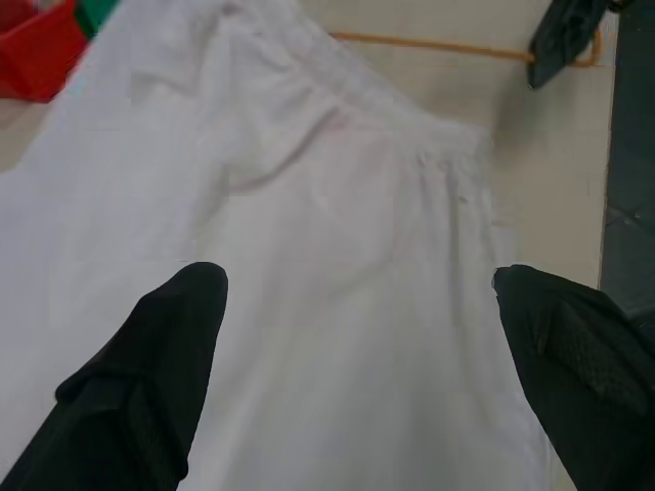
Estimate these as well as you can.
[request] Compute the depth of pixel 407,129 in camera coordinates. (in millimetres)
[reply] 324 mm
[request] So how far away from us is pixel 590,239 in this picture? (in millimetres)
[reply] 233 mm
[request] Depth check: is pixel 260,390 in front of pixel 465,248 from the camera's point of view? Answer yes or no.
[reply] Yes
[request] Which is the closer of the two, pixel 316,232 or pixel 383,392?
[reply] Pixel 383,392
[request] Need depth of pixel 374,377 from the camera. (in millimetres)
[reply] 192 mm
